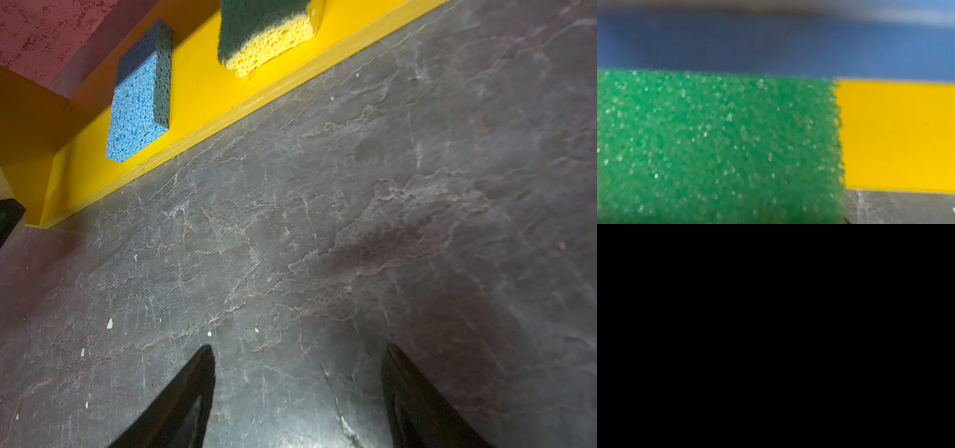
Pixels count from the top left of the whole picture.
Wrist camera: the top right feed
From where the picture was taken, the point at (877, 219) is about 17 centimeters away.
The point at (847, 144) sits 16 centimeters from the camera.
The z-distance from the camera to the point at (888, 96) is 17 centimeters.
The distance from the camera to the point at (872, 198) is 17 centimeters.
